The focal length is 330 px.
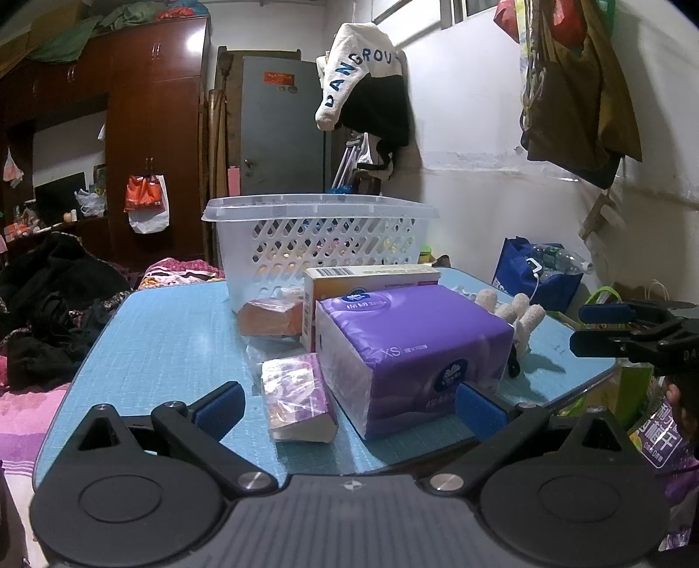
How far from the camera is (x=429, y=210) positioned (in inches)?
15.01

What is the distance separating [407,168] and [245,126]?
1631 mm

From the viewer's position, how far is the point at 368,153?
151.8cm

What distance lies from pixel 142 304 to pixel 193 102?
7.413 ft

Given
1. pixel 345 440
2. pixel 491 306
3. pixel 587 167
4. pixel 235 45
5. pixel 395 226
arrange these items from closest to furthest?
pixel 345 440, pixel 491 306, pixel 395 226, pixel 587 167, pixel 235 45

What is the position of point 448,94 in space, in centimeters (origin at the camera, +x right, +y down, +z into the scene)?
(40.3, -89.2, 108.0)

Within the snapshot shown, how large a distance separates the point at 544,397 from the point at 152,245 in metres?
2.58

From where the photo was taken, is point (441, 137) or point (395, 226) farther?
point (441, 137)

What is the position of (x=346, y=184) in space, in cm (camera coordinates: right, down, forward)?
(-2.2, -79.8, 194.5)

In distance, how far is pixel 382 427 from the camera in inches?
7.66

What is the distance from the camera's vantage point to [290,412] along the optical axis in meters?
0.18

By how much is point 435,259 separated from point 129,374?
4.249 feet

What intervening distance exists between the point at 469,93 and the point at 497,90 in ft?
0.48

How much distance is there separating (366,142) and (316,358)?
156.4 centimetres

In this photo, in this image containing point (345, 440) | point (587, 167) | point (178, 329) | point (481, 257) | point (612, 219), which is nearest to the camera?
point (345, 440)

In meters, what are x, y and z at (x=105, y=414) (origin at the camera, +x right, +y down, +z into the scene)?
(-0.075, 0.032, 0.075)

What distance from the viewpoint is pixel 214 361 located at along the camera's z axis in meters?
0.28

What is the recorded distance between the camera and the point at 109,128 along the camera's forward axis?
1632mm

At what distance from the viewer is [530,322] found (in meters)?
0.29

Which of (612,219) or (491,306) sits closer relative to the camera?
(491,306)

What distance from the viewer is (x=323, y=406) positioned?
0.18 metres

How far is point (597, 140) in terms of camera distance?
44.9cm

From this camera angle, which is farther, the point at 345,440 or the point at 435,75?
the point at 435,75
